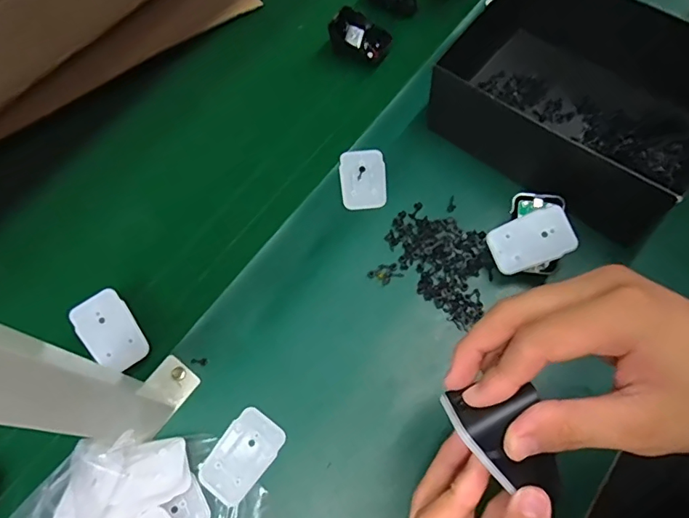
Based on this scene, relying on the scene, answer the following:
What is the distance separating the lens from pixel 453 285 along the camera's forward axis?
442mm

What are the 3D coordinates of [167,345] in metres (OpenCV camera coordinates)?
(-0.158, 0.078, 0.439)

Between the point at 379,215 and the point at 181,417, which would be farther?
the point at 379,215

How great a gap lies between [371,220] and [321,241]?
5.3 cm

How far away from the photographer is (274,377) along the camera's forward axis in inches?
16.64

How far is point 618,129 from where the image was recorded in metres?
0.484

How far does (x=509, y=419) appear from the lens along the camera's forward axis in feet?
0.762

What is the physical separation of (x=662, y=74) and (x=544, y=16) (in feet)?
0.438

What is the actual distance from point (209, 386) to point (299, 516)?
12.9 cm

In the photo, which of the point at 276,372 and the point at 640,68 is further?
the point at 640,68

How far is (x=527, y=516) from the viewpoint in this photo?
22.8 cm

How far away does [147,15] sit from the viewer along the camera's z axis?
2.051 ft

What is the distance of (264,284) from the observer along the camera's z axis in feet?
1.475

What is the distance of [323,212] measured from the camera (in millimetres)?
478

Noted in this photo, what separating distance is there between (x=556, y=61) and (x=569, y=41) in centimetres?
2.3

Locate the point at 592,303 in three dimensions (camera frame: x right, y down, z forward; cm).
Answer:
(10.8, 1.9, 21.4)

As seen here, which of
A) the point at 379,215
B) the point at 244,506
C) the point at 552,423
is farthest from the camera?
the point at 379,215

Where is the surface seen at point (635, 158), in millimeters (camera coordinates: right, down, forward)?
(276, -95, 466)

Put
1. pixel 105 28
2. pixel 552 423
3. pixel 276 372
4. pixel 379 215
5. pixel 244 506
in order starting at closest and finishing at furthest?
pixel 552 423
pixel 244 506
pixel 276 372
pixel 379 215
pixel 105 28

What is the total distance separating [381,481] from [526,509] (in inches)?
7.13

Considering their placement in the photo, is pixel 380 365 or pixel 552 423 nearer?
pixel 552 423

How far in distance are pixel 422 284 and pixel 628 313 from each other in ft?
0.805

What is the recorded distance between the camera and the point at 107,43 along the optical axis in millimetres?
612
